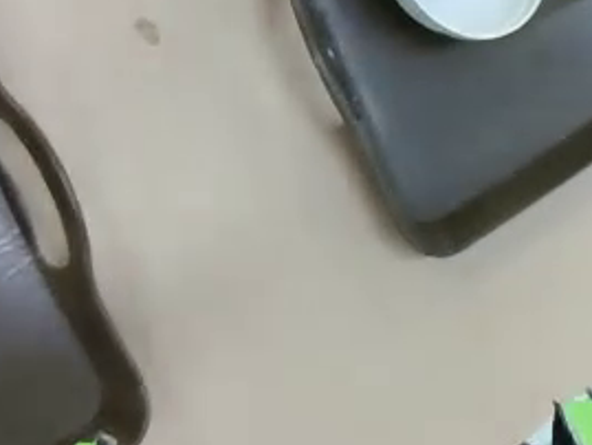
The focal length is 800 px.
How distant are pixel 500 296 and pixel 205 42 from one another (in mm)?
258

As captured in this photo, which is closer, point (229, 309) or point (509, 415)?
point (229, 309)

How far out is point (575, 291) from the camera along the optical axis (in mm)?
556

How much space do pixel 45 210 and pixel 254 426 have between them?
0.174 meters

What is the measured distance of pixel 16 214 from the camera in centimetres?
41.2

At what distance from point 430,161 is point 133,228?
0.192m

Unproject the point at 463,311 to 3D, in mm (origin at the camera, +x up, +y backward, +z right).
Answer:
(-60, -520, 110)

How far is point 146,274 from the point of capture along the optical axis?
0.442 meters

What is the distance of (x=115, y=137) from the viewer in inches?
17.10

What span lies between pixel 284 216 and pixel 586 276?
0.240 meters

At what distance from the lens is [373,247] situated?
0.494 m

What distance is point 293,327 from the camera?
47.5 cm

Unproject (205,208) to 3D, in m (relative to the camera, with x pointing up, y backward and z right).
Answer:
(0.008, -0.454, -0.052)

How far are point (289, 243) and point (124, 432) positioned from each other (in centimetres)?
14.6

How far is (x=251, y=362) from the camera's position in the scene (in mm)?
466

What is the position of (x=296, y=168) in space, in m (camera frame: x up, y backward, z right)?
(0.032, -0.474, 0.000)

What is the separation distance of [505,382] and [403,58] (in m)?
0.232

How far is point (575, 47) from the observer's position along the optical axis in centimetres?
54.5

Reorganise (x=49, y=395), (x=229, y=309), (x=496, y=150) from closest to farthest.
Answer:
1. (x=49, y=395)
2. (x=229, y=309)
3. (x=496, y=150)

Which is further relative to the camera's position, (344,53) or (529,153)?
(529,153)

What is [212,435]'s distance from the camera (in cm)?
45.7

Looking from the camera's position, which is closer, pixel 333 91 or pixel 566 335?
pixel 333 91

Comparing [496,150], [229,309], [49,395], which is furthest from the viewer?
[496,150]
